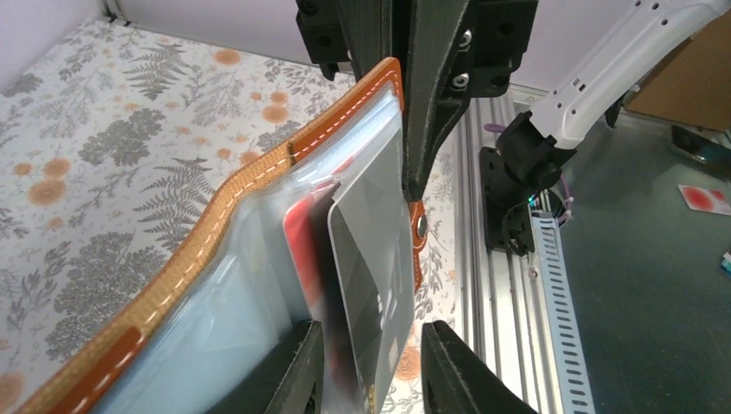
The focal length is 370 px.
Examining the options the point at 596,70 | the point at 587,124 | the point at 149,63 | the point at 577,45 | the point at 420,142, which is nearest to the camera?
the point at 420,142

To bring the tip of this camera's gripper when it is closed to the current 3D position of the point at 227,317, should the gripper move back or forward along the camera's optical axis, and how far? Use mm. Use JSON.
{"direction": "back", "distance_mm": 29}

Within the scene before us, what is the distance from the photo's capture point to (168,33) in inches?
29.80

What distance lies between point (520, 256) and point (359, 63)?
474mm

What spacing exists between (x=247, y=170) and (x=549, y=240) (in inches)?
22.45

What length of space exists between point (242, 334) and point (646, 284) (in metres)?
0.643

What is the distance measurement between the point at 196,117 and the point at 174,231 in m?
0.208

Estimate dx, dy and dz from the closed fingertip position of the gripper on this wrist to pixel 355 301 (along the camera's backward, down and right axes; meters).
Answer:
(-0.003, -0.009, -0.005)

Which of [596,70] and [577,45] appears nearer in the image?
[596,70]

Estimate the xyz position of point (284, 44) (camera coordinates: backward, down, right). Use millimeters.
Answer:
(-755, -328, -169)

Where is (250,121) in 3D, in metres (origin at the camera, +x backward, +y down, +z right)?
(-0.602, -0.137, -0.189)

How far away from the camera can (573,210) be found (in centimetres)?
59.9

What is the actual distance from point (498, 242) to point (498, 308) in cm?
9.6

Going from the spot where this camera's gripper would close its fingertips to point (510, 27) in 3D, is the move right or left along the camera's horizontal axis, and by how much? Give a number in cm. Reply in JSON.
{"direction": "right", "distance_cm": 5.9}

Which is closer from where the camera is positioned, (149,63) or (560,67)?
(149,63)

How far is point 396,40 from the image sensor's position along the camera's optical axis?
13.6 centimetres

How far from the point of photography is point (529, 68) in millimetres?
749

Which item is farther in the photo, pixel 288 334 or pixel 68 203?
pixel 68 203

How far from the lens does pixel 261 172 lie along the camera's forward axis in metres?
0.074

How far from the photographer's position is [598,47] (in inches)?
15.80

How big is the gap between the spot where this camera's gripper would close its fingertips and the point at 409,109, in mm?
74

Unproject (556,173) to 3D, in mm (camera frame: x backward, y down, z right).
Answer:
(-472, -41, 241)

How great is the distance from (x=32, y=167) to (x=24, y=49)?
23.7 centimetres

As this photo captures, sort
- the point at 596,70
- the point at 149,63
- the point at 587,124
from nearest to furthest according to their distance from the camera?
the point at 596,70, the point at 587,124, the point at 149,63

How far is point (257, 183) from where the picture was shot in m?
0.074

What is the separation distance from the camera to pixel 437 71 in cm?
12.6

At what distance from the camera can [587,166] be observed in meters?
0.666
